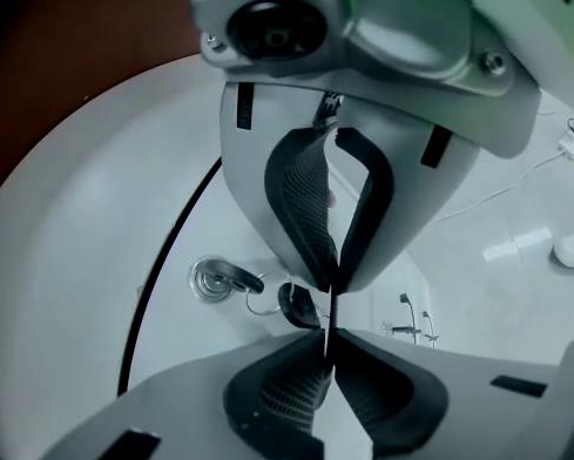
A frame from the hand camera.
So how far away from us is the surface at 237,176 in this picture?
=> 11.1 cm.
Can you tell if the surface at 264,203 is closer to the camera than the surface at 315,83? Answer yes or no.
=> No.
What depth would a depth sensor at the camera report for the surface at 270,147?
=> 9.3 cm.
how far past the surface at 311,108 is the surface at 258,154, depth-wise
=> 2.5 cm.
